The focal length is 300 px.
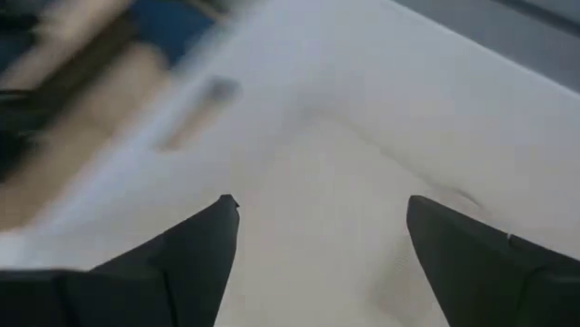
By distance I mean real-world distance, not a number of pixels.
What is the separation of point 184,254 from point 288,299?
1.038 ft

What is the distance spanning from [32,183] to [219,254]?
0.515 meters

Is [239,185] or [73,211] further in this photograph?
[239,185]

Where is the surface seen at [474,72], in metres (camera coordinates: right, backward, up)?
(0.145, -0.238, 0.071)

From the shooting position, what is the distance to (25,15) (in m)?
0.313

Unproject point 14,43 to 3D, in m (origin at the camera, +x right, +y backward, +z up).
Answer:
(-0.286, -0.314, 0.124)

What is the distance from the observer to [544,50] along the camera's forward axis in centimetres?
43.4

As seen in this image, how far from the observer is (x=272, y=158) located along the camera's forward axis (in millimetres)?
392

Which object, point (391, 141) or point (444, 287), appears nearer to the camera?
point (444, 287)

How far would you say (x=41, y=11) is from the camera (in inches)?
12.82

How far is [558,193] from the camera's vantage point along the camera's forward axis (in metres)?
0.260

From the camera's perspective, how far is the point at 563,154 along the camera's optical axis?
0.758 ft

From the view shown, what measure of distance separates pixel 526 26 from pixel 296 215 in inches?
17.47

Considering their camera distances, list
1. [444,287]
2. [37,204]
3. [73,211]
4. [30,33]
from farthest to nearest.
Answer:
[37,204], [30,33], [73,211], [444,287]

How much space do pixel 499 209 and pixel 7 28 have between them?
551 millimetres

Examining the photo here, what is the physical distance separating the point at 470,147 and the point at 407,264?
150mm

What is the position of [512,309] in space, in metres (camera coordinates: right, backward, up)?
(0.047, -0.065, -0.031)

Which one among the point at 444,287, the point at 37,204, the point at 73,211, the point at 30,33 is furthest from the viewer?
the point at 37,204

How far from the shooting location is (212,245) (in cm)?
9.4

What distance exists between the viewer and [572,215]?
0.869 ft

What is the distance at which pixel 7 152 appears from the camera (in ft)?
1.507

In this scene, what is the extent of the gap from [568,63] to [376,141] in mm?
297
